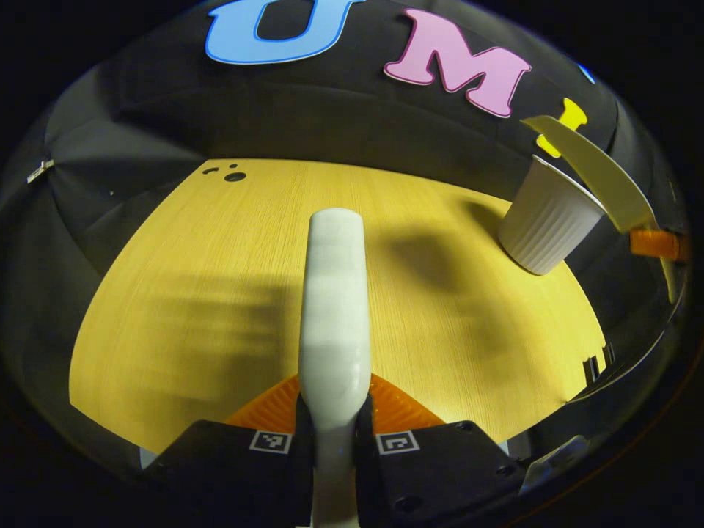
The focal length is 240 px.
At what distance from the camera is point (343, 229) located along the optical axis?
143mm

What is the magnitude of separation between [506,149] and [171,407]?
93.3 centimetres

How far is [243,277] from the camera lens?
0.944 ft

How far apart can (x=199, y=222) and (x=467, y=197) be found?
2.329 feet

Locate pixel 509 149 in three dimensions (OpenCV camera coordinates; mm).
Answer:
(482, -388, 506)

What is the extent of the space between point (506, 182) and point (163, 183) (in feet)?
3.507

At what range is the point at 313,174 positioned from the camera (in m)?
0.545

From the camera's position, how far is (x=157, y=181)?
451 mm

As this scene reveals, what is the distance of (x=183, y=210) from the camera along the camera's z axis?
1.185 ft

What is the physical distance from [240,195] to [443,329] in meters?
0.459

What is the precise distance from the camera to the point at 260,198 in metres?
0.428

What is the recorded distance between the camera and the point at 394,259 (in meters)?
0.373

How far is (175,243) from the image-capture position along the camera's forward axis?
30.0 centimetres

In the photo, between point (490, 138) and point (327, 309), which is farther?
point (490, 138)

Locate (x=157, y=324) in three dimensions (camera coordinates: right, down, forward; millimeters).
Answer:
(-235, 83, 204)

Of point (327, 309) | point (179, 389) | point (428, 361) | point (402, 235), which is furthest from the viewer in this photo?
point (402, 235)

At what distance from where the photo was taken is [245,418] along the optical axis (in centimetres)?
7.5

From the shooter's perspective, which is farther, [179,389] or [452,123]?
[452,123]

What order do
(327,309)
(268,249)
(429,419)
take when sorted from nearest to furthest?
1. (429,419)
2. (327,309)
3. (268,249)

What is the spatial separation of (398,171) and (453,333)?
1.775ft

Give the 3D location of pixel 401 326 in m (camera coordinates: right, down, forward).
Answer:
(0.064, 0.089, 0.282)

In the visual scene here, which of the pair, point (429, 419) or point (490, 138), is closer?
point (429, 419)

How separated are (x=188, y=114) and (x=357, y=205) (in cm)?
52.5
